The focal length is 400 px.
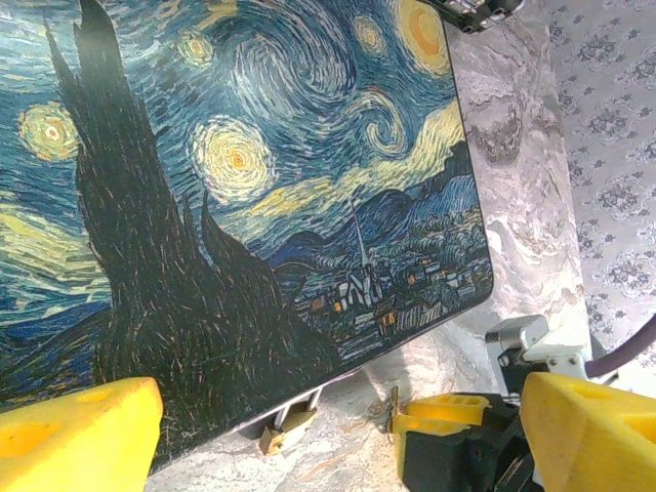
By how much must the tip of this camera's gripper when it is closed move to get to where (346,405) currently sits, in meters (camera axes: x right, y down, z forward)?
(0.008, 0.072, 0.177)

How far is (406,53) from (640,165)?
21.47 inches

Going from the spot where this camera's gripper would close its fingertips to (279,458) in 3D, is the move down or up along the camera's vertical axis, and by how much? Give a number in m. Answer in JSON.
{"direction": "down", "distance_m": 0.090}

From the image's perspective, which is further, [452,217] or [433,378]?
[433,378]

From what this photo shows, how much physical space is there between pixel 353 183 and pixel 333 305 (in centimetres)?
5.3

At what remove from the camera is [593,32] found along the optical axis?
609 mm

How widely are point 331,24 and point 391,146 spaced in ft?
0.20

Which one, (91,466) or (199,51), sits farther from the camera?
(199,51)

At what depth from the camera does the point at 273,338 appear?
0.14 metres

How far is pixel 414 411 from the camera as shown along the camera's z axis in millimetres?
296

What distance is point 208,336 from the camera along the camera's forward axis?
129 mm

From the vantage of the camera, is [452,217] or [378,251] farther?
[452,217]

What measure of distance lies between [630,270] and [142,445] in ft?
2.28

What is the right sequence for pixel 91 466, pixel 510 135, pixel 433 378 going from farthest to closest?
pixel 510 135 > pixel 433 378 > pixel 91 466

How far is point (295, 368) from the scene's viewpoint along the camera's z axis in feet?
0.49

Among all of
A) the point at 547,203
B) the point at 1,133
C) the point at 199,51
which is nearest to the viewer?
the point at 1,133

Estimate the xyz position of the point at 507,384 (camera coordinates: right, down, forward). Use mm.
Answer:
(95, 75, 216)

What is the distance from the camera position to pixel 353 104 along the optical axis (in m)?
0.18

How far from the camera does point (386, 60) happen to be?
0.650ft

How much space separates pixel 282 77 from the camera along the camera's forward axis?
0.514ft

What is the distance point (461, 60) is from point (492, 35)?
0.09 metres

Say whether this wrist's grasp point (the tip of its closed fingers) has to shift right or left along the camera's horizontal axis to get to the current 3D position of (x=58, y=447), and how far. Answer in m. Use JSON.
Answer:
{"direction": "left", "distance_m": 0.044}

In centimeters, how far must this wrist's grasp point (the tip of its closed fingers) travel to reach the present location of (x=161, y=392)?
5.9

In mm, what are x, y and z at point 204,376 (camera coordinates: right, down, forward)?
(-41, 41, 127)

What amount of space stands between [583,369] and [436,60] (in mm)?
180

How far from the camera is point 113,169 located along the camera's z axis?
116 mm

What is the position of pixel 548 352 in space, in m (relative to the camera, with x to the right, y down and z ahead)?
(0.110, 0.054, 0.203)
